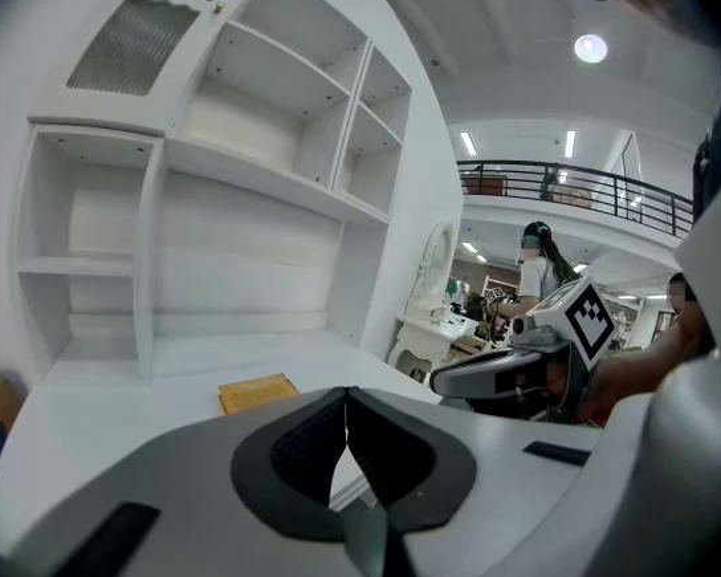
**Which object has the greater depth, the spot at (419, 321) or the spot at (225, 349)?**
spot at (419, 321)

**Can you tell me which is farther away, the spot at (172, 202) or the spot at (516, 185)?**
spot at (516, 185)

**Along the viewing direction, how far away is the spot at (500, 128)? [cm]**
345

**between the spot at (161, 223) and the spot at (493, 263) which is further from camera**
spot at (493, 263)

